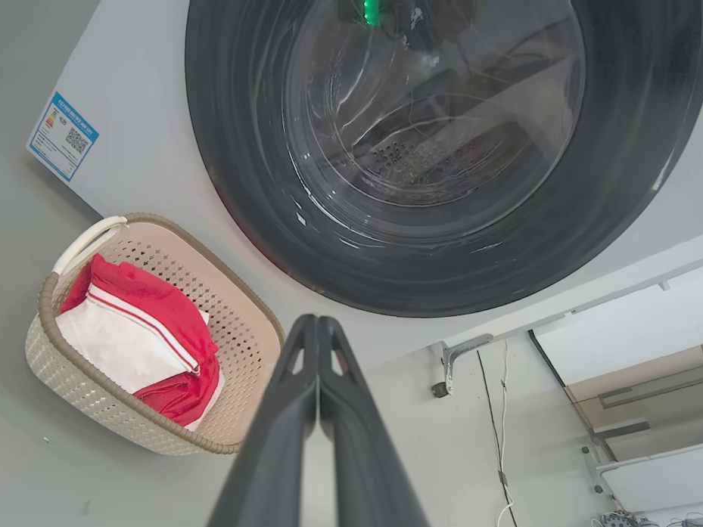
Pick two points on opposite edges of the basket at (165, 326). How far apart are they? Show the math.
True size ~ 23.7 cm
Edges: (104, 425), (211, 253)
Size in the image = sqrt((211 - 104)**2 + (425 - 253)**2) = 203 px
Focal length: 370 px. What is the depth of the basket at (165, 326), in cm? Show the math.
Distance from the camera = focal length * true size / size in the image = 370 * 23.7 / 203 = 43.2 cm
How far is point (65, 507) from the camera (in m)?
0.37
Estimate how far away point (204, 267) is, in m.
0.50
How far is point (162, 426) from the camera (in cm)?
35.4
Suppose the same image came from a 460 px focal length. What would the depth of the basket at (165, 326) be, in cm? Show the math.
Distance from the camera = focal length * true size / size in the image = 460 * 23.7 / 203 = 53.7 cm
